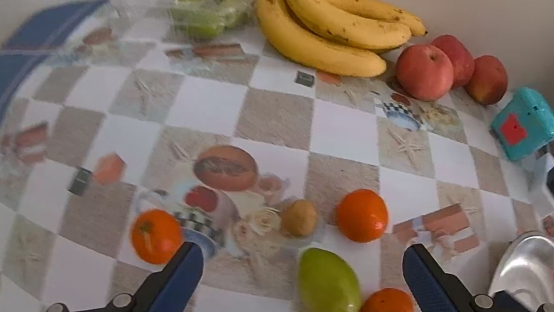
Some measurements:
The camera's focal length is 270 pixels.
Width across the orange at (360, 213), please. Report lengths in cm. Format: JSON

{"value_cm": 3.7}

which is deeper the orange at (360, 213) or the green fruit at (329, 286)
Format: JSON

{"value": "orange"}

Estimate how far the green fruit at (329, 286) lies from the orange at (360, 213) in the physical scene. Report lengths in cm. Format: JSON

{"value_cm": 5.6}

